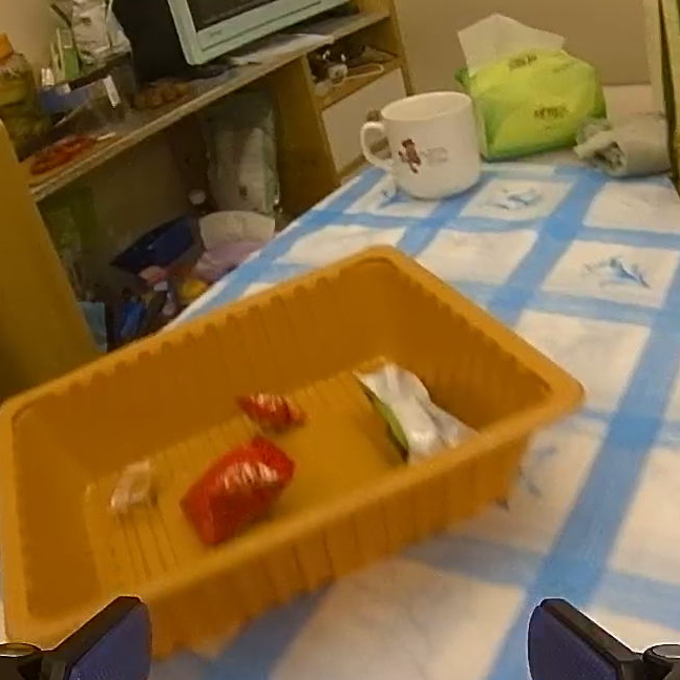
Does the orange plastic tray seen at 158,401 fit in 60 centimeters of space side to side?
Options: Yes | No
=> Yes
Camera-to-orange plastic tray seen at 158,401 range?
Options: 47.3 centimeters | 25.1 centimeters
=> 47.3 centimeters
